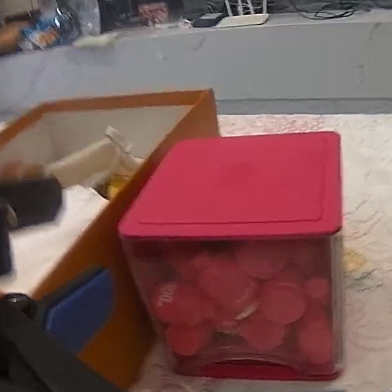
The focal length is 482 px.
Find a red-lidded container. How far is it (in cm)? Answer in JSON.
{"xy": [242, 245], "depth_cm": 21.4}
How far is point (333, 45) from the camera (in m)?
1.741
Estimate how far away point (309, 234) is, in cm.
20.2
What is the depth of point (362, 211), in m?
0.413
